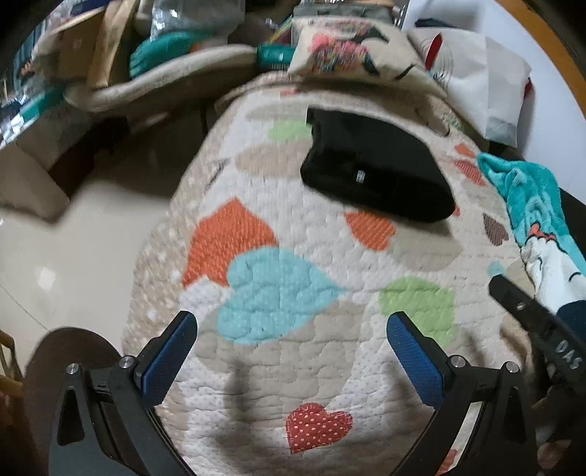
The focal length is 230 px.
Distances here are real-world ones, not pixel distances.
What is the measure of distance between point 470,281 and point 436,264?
0.199 feet

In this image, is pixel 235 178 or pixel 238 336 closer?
pixel 238 336

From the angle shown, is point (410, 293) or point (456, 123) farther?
point (456, 123)

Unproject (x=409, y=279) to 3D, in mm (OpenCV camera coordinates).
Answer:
(116, 33, 201)

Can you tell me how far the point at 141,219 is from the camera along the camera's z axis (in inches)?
24.80

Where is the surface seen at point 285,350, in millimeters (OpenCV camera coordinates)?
(-6, 76, 152)

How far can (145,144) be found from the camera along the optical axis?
2.881ft

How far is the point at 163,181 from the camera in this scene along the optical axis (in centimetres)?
73.8

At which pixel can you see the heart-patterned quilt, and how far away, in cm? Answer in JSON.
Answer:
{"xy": [293, 285], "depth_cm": 18.3}

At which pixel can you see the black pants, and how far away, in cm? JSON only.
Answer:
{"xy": [373, 164], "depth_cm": 20.9}

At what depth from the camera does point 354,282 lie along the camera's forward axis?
191 millimetres

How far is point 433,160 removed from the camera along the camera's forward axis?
0.241 m

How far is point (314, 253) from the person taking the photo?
0.667 feet

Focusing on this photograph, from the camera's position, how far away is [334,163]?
222 mm

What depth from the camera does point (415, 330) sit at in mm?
87

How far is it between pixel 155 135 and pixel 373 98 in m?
1.072

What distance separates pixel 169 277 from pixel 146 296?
0.126 ft

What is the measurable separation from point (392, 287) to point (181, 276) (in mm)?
194

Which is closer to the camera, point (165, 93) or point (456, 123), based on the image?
point (165, 93)
